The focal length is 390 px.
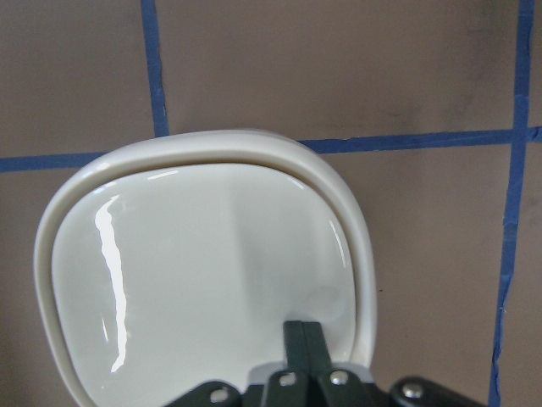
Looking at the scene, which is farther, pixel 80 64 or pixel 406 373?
pixel 406 373

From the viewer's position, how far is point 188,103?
262mm

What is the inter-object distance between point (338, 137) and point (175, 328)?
6.39 inches

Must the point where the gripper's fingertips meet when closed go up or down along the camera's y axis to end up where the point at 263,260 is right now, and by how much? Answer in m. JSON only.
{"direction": "up", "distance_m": 0.035}

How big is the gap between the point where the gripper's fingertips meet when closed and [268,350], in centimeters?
1.9

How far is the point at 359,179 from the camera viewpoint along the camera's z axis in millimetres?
273

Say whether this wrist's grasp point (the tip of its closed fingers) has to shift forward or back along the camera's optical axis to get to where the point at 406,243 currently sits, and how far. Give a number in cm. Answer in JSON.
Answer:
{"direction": "forward", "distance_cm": 12.3}

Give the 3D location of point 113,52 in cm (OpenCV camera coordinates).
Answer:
(-10.6, -9.6, 25.4)

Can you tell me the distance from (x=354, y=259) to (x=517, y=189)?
6.87 inches

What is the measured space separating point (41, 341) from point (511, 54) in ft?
1.308

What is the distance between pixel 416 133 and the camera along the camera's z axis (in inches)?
10.44

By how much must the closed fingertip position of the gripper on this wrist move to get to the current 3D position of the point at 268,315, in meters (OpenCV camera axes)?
(-0.014, -0.011, 0.008)

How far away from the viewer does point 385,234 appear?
281mm

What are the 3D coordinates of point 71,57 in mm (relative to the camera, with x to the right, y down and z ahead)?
(-134, -94, 255)

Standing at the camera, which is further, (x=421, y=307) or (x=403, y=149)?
(x=421, y=307)

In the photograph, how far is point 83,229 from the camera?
159 mm

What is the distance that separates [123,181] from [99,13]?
155mm

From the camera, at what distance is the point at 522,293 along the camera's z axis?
0.952ft

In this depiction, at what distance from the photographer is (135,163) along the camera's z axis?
156mm

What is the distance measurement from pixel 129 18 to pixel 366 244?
0.206 m

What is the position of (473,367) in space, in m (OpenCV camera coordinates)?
(0.155, 0.130, 0.305)

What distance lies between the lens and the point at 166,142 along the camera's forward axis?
0.159 metres

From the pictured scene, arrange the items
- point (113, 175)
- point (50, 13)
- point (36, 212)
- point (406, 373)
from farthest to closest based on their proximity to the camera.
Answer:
point (406, 373) > point (36, 212) > point (50, 13) > point (113, 175)

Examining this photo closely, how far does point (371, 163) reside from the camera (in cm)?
27.0

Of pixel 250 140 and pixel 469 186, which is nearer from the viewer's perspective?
pixel 250 140

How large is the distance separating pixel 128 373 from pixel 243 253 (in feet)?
0.251

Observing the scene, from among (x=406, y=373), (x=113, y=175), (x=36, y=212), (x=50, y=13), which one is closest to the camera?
(x=113, y=175)
